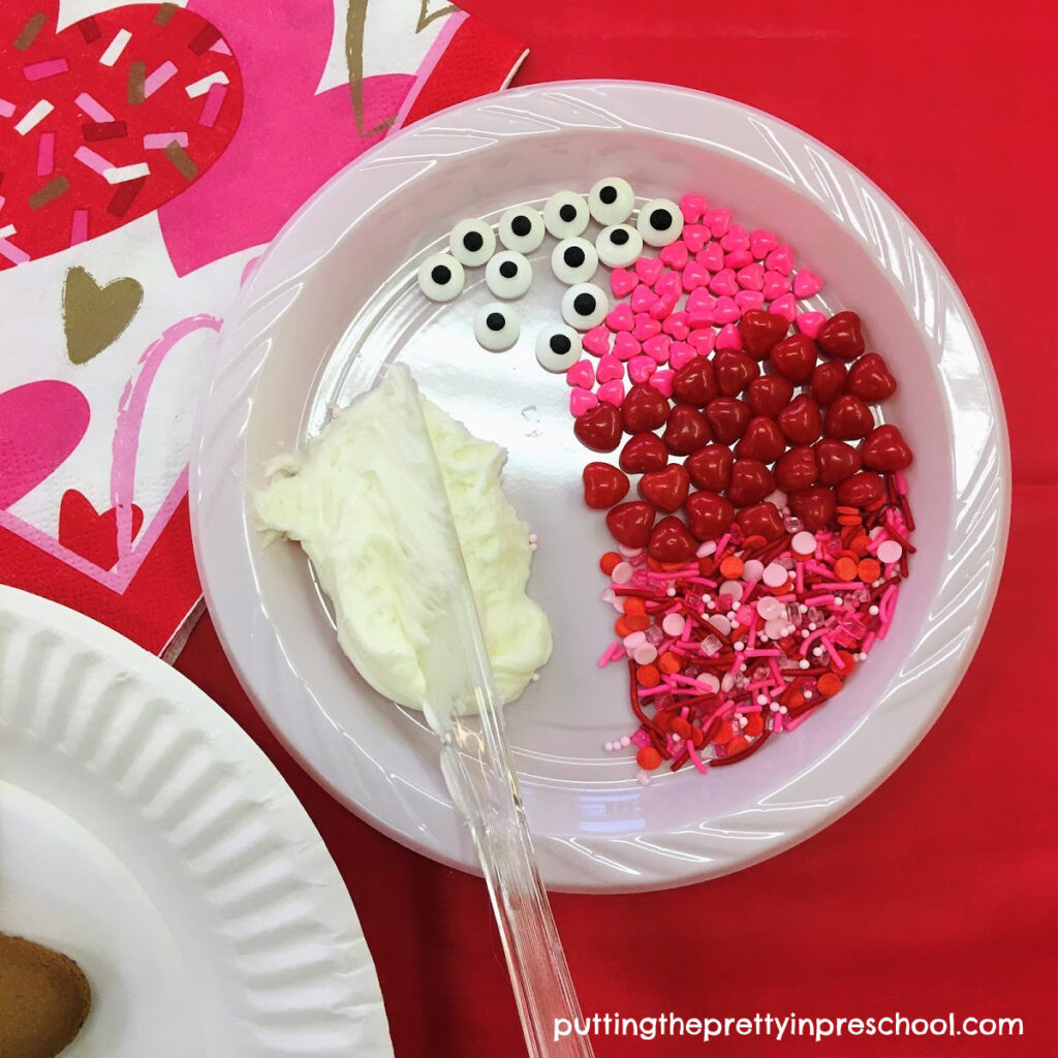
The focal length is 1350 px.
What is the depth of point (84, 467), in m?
0.312
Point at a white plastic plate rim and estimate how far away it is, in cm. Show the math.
Pixel: (959, 405)
Edge pixels: (222, 336), (984, 615)
Size in the image = √((984 − 222)² + (615 − 336)²) = 811 px
Real size ≈ 17.7 cm
Depth = focal length × real size / size in the image = 1350 × 17.7 / 811 = 29.5 cm
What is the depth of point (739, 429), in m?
0.312
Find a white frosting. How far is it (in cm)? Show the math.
Pixel: (406, 539)
Edge pixels: (334, 419), (508, 698)
Size in the image = √((508 − 334)² + (698 − 419)²) = 329 px
Real size ≈ 7.2 cm
Depth = focal length × real size / size in the image = 1350 × 7.2 / 329 = 29.5 cm
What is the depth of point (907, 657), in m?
0.294
